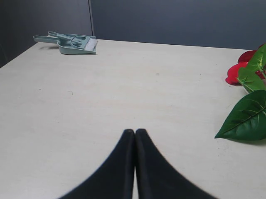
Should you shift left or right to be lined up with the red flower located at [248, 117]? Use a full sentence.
With the gripper as reference, the red flower located at [248, 117] sits to the right.
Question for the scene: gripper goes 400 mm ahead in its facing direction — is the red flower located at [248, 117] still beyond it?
No.
